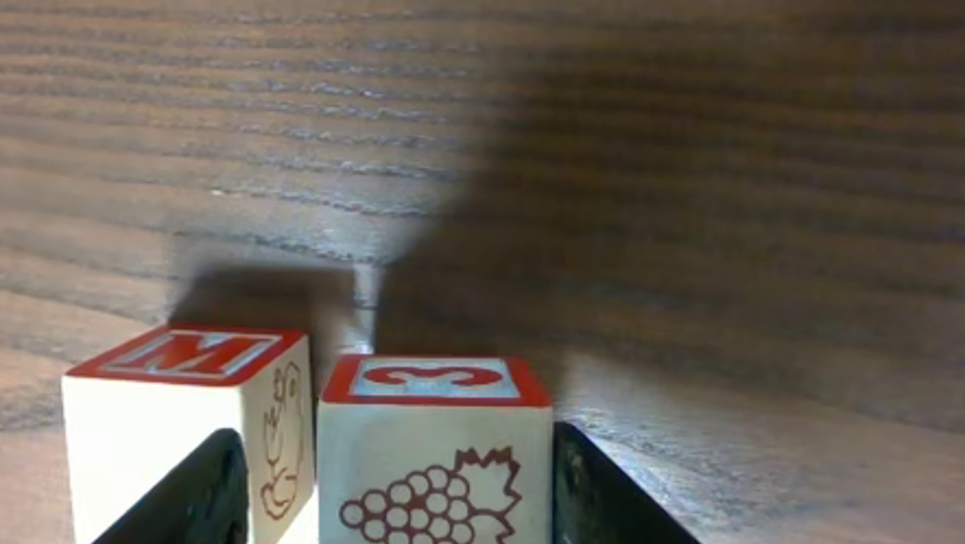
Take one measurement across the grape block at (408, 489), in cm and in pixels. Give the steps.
Real size ~ 2.8 cm
Edge pixels: (320, 488), (552, 492)
Size in the image = sqrt((552 - 320)**2 + (492 - 488)**2) = 232 px
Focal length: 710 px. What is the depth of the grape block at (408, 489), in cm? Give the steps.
Distance = focal length * real size / size in the image = 710 * 2.8 / 232 = 8.6 cm
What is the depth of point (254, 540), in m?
0.099
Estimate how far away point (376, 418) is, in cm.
8.8
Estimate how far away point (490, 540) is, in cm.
8.6
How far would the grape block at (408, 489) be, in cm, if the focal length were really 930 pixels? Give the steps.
Distance = focal length * real size / size in the image = 930 * 2.8 / 232 = 11.2 cm
